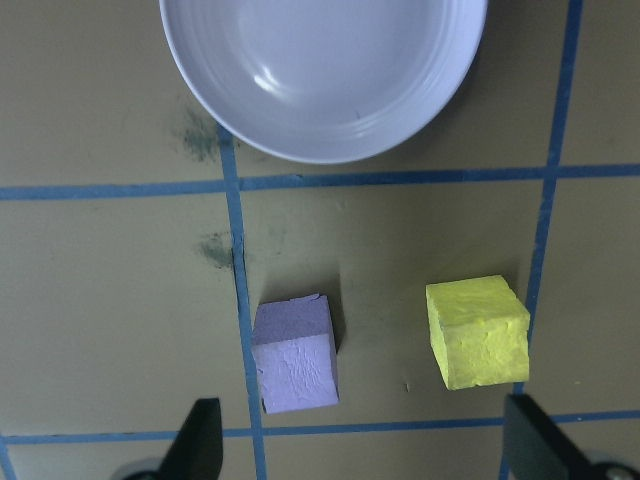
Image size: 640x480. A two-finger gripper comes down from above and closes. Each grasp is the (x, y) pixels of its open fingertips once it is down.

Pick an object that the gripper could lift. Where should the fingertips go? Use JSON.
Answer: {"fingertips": [[248, 357], [346, 344]]}

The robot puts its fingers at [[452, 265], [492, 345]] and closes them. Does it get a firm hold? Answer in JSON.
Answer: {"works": false, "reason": "finger_hits_object"}

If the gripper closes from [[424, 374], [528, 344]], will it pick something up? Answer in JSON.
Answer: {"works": true}

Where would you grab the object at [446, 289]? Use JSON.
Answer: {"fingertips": [[418, 344], [528, 341]]}

